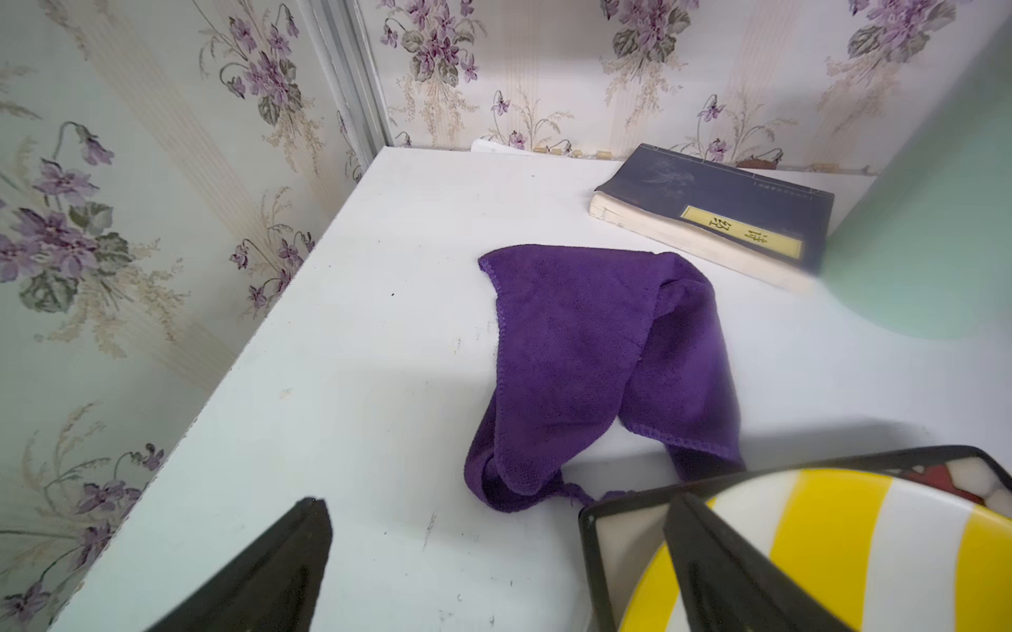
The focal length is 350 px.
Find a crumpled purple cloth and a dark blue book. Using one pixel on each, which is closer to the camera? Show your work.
Crumpled purple cloth: pixel (597, 350), depth ≈ 24.4 cm
Dark blue book: pixel (716, 209), depth ≈ 32.2 cm
Depths: 24.4 < 32.2
Closer to the camera: crumpled purple cloth
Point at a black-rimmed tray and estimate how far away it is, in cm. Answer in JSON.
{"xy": [586, 539], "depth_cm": 17.3}
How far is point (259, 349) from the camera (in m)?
0.286
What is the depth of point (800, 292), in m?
0.275
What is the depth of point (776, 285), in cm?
28.3
